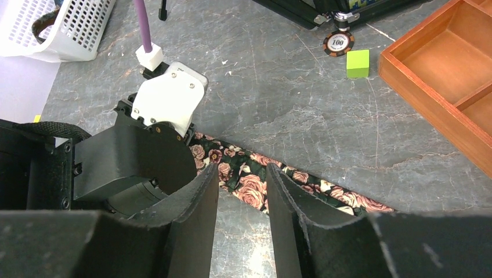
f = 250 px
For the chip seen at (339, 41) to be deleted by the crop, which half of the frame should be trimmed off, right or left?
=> Right.
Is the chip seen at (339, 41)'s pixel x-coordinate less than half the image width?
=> No.
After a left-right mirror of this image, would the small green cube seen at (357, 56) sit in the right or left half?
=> Left.
